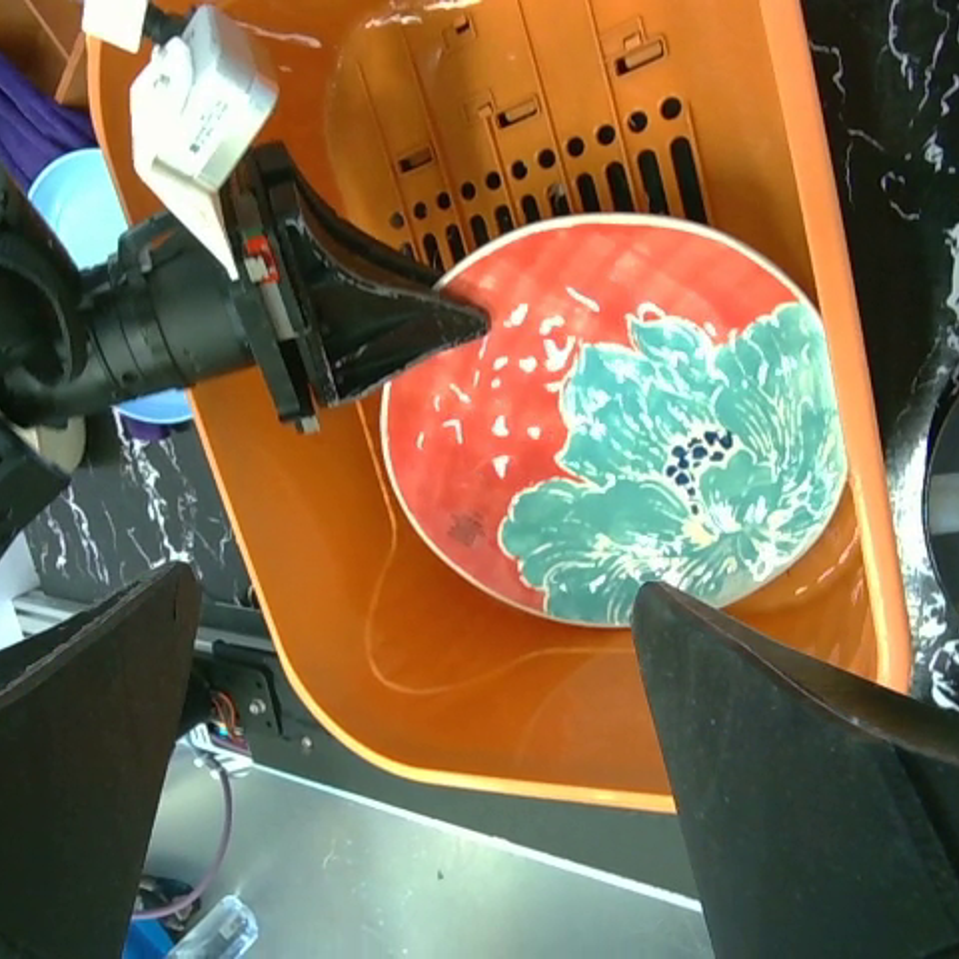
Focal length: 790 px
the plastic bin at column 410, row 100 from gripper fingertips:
0.35 m.
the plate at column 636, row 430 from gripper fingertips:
0.27 m.
